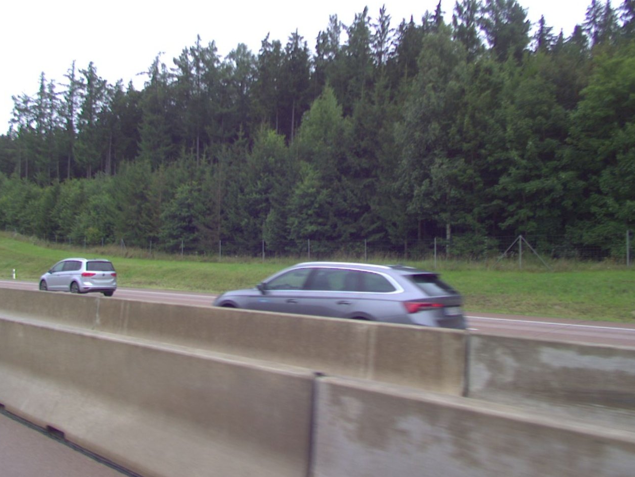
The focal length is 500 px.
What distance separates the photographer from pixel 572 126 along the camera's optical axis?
3154cm

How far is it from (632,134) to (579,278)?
8891mm

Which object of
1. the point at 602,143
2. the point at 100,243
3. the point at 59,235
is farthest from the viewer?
the point at 59,235

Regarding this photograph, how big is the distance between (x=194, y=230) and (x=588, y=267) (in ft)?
118

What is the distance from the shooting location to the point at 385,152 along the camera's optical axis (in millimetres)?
42021

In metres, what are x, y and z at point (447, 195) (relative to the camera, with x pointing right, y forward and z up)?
(9.11, 36.90, 2.95)

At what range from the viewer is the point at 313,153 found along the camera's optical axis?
44606mm

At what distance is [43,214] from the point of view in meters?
73.8

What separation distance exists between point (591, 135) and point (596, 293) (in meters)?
12.7

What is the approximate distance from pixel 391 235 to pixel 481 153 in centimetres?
856

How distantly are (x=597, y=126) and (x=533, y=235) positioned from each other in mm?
6900

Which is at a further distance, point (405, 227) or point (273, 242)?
point (273, 242)

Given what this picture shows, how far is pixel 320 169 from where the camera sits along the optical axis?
49.0 m

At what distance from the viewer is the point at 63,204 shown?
2906 inches

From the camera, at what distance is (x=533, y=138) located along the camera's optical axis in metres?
31.7

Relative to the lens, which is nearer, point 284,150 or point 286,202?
point 286,202

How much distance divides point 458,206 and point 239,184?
2216 cm

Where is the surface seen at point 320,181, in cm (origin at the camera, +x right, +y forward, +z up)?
(13, 4177, 455)

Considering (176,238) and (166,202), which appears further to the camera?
(166,202)

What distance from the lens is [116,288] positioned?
61.1ft

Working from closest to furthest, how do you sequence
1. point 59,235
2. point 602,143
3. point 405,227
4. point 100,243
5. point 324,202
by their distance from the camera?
1. point 602,143
2. point 405,227
3. point 324,202
4. point 100,243
5. point 59,235

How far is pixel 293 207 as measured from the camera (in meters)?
41.1

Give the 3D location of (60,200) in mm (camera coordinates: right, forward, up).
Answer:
(-40042, 74532, 5861)
